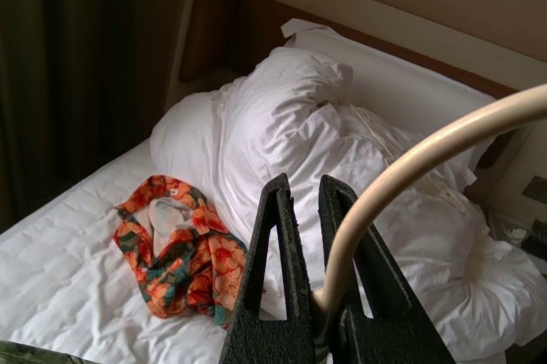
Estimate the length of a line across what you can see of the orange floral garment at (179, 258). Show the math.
Physical span ≈ 22.4 cm
Edges: (140, 289), (223, 225)
Apparent span = sqrt((223 - 140)^2 + (289 - 225)^2) = 105 px
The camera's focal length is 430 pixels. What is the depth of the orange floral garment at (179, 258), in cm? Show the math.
Distance from the camera = focal length * physical span / apparent span = 430 * 22.4 / 105 = 91.7 cm
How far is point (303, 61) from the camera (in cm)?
102.0
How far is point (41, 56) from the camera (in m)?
1.55
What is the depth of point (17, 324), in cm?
76.7
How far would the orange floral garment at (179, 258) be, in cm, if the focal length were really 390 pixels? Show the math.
Distance from the camera = focal length * physical span / apparent span = 390 * 22.4 / 105 = 83.2 cm
